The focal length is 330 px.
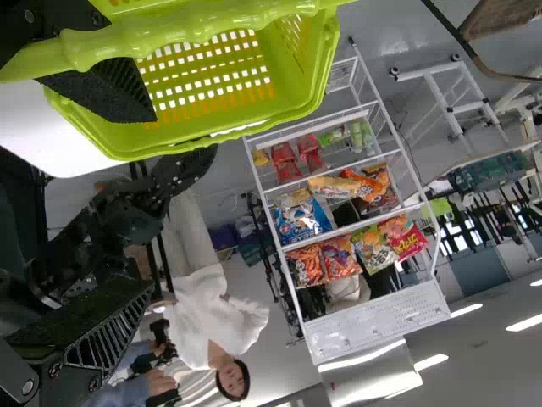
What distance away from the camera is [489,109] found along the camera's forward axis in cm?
205.4

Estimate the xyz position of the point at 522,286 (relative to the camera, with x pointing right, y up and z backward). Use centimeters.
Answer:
(585.7, -199.2, -763.3)

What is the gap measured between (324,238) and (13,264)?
1.193 metres

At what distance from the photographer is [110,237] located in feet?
1.372

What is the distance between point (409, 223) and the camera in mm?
1637

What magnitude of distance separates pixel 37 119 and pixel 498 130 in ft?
7.669

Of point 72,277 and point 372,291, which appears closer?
point 72,277

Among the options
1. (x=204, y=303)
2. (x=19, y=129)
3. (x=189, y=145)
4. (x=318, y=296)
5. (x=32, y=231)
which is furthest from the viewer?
(x=318, y=296)

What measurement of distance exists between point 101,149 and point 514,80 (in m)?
1.578

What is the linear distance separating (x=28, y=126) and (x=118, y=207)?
1.221ft

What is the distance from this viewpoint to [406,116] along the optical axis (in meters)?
2.827

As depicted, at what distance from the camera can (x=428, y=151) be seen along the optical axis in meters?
3.868

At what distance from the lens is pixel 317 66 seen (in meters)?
0.344

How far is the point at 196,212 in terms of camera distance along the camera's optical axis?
241.6cm

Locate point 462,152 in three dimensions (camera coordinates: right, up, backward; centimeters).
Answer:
(224.9, 56.2, -386.0)

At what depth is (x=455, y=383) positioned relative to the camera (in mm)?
3915

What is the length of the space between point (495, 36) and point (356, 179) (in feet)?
4.984

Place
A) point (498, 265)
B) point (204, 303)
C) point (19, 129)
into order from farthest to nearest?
point (498, 265), point (204, 303), point (19, 129)

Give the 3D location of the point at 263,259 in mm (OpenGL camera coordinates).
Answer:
(-69, -627, -3508)

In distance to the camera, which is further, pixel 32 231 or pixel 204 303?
pixel 204 303

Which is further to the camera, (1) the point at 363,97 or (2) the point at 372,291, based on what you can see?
(2) the point at 372,291

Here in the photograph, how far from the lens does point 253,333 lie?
2151 mm

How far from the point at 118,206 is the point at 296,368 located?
12.173 feet
